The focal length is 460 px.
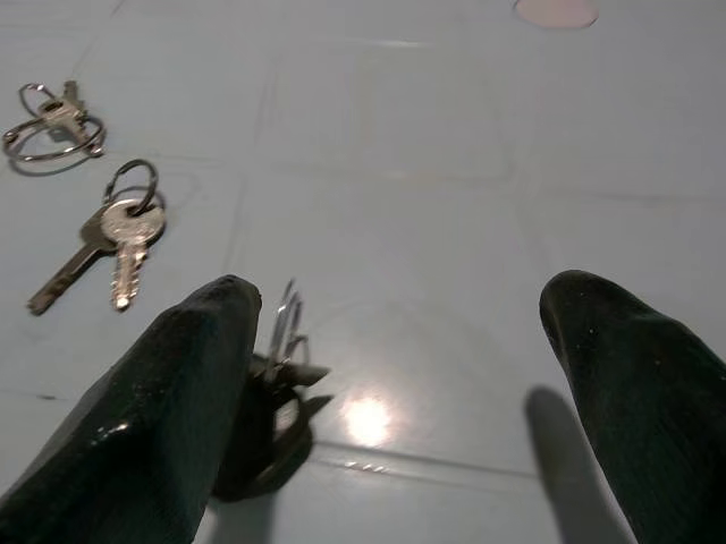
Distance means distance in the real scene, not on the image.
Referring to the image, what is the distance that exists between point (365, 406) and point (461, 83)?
181 millimetres

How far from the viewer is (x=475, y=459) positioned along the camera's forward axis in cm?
12.5

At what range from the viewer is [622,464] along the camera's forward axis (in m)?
0.07

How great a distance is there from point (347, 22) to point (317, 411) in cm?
24.5

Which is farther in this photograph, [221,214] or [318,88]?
[318,88]

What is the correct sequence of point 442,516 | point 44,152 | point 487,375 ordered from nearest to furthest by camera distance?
point 442,516
point 487,375
point 44,152

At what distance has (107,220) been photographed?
0.18 m

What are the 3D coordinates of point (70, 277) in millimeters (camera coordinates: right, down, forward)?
(-103, 5, 164)

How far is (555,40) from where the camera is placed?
27.1 cm

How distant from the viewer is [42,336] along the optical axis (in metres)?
0.15

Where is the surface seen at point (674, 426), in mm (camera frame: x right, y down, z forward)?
(43, 23, 64)

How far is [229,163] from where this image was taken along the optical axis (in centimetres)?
20.4

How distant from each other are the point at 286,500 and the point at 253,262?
0.08 meters

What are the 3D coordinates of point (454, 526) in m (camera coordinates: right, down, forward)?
(0.023, 0.066, 0.115)

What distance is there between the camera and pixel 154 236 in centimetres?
17.6

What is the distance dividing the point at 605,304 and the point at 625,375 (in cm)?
1.4

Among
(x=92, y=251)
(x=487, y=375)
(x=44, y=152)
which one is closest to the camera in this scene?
(x=487, y=375)

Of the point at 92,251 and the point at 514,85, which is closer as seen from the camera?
the point at 92,251

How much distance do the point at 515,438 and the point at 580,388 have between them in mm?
47

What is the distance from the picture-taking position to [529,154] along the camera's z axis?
0.20 m

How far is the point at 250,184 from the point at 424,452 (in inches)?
5.01

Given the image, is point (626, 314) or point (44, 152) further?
point (44, 152)

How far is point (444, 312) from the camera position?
0.502ft
